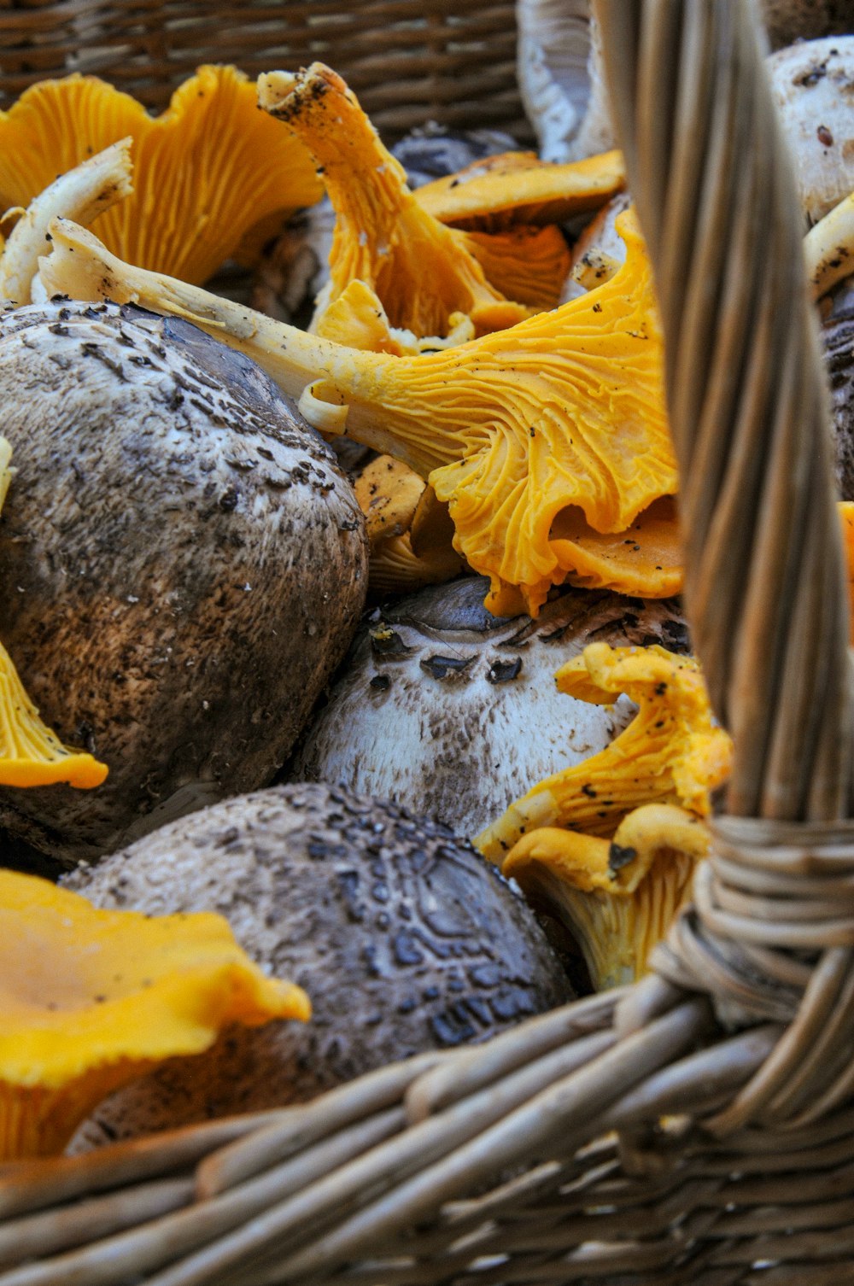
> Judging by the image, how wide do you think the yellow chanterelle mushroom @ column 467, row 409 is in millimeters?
58
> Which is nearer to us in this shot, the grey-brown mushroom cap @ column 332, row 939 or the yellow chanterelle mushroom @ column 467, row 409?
grey-brown mushroom cap
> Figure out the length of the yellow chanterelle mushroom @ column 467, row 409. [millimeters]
102
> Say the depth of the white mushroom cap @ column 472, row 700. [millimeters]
267
